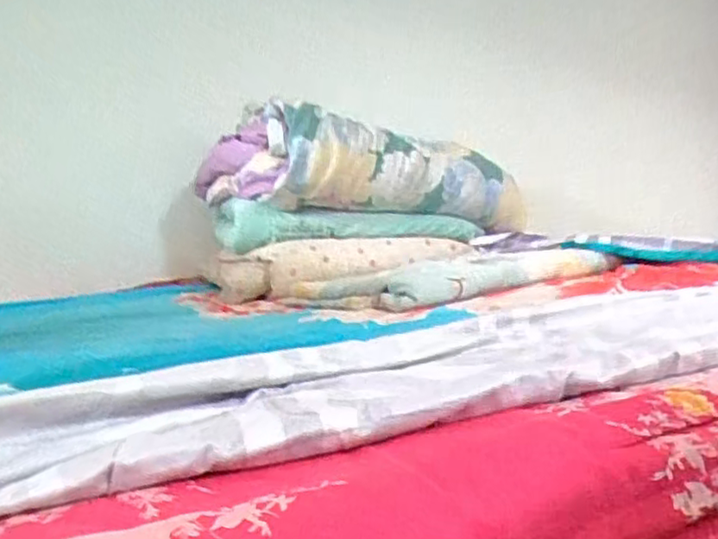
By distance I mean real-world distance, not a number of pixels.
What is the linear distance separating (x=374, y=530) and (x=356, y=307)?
36.41 inches

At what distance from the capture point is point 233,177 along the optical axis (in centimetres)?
168.8

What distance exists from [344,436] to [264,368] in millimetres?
143

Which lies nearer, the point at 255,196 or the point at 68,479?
the point at 68,479

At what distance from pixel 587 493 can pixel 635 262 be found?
3.570 ft

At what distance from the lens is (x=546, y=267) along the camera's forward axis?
1321mm

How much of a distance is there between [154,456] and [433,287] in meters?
0.814

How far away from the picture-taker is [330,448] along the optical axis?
1.362ft

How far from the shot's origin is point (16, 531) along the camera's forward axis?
0.329 metres

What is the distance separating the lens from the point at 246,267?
1.652m

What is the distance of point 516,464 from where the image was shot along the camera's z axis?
385 millimetres

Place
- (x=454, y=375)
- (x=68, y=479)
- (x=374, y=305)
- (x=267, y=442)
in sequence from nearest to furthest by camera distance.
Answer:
(x=68, y=479) < (x=267, y=442) < (x=454, y=375) < (x=374, y=305)

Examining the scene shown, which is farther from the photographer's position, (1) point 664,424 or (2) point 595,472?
(1) point 664,424

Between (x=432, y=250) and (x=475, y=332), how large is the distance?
3.306ft

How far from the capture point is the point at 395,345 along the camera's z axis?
66.9cm

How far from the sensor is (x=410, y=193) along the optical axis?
1.725 m

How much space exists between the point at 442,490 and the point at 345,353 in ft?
0.926

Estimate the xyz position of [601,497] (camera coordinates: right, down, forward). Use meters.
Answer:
(0.139, 0.131, 0.369)

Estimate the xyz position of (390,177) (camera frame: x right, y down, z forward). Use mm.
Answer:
(83, -243, 1696)

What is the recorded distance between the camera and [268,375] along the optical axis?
53.6 cm

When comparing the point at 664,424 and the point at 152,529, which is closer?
the point at 152,529

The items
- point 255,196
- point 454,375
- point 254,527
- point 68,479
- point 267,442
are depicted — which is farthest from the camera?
point 255,196

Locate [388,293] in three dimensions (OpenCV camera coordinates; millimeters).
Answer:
(54, 43, 1158)
